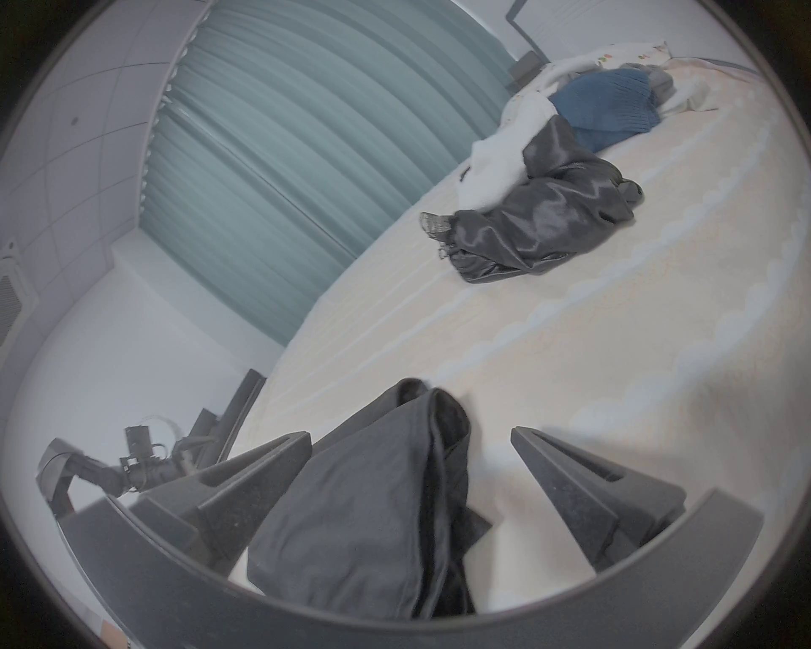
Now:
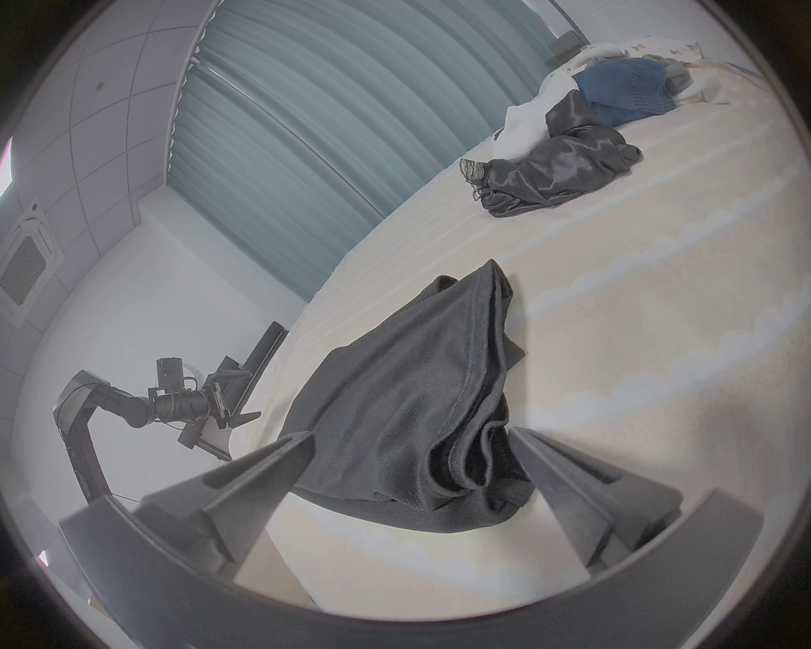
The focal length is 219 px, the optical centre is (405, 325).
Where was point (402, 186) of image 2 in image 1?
[371, 225]
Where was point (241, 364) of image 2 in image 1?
[219, 416]
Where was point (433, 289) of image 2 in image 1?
[391, 399]
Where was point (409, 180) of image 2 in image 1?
[379, 218]
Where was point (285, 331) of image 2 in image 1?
[263, 379]
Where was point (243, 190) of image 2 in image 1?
[213, 235]
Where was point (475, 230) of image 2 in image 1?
[443, 299]
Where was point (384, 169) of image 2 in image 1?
[352, 210]
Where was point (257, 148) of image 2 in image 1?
[225, 192]
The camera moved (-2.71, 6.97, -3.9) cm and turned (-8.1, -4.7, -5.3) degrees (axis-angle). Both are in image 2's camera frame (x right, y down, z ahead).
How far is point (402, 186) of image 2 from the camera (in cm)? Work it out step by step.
In image 1: (371, 225)
Lens distortion: too large to triangulate
Depth by eye ≈ 142.3 cm
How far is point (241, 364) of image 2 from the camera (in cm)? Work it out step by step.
In image 1: (219, 416)
Lens distortion: too large to triangulate
Depth by eye ≈ 203.9 cm
